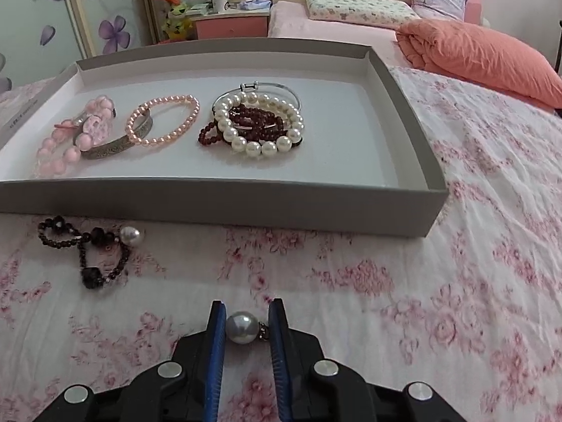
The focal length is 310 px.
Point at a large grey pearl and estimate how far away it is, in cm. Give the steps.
Location: (241, 326)
Edge pixels: (242, 311), (242, 344)
Span in the image = 344 - 311 = 33 px
Physical span ≈ 1.3 cm
Depth = focal length × physical span / span in the image = 310 × 1.3 / 33 = 12.2 cm
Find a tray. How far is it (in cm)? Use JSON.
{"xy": [363, 170], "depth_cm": 17.9}
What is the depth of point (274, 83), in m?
0.256
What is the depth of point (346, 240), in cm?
15.0
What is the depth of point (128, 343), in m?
0.124
